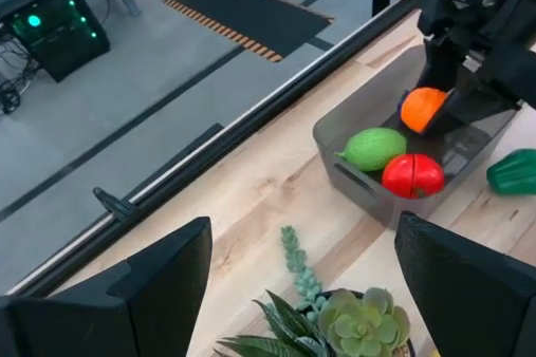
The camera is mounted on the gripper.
Question: Gripper needs clearance from the translucent smoky-grey plastic tub at pixel <366, 110>. Right or left?
Answer: left

Question: What lateral direction should the gripper take to retreat from the dark green toy pepper?
Answer: left

Question: Which way along the left-right axis of the frame is the orange pumpkin from the hand?
Answer: right

